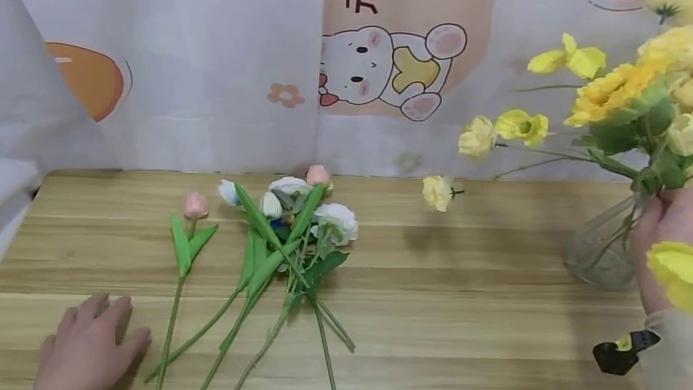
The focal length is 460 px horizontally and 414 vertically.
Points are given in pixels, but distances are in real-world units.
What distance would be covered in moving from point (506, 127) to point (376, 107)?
0.24 meters

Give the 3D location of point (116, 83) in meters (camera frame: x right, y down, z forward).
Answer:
(-0.297, -0.159, 0.581)

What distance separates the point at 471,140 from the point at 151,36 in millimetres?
411

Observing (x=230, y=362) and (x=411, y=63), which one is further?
(x=411, y=63)

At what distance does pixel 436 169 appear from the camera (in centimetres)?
77.1

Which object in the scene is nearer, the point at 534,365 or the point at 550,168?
the point at 534,365

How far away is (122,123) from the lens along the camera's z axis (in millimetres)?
674

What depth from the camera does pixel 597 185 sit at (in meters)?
0.81

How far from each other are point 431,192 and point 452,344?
0.718 ft

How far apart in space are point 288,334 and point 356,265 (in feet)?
0.49

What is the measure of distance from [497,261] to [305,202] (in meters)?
0.30

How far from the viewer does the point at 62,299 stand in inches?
22.67

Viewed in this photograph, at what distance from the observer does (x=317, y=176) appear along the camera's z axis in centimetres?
69.8

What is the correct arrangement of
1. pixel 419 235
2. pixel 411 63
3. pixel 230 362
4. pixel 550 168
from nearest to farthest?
1. pixel 230 362
2. pixel 411 63
3. pixel 419 235
4. pixel 550 168

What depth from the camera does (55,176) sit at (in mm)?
734

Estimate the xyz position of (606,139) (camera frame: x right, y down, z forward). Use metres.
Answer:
(0.255, -0.061, 0.476)

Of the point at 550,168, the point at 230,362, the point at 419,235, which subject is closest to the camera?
the point at 230,362

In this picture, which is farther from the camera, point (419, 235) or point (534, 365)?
point (419, 235)

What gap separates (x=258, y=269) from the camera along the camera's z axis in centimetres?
60.7

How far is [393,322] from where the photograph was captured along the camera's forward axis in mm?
611

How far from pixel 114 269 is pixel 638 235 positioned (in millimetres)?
636

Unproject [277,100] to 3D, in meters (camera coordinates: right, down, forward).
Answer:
(-0.094, -0.142, 0.623)

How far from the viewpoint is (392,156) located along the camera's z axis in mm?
753
